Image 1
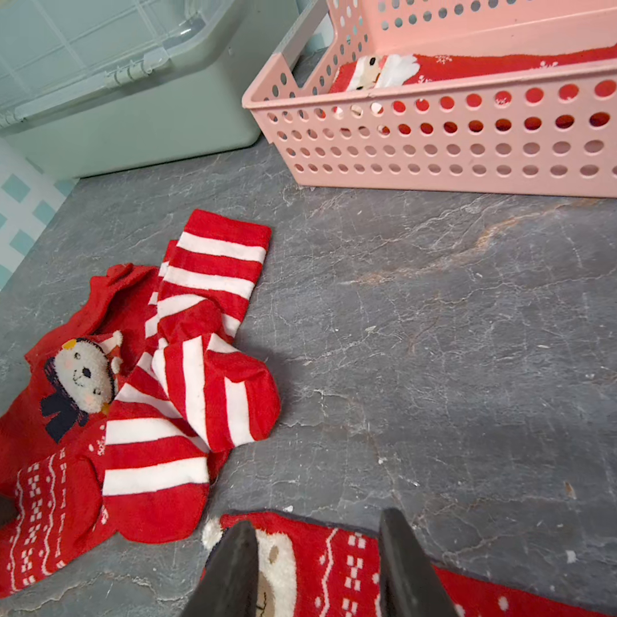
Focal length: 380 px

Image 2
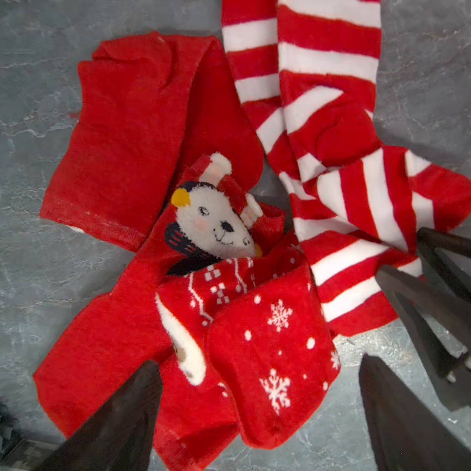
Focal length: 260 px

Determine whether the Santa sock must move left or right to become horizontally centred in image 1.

right

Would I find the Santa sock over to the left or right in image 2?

left

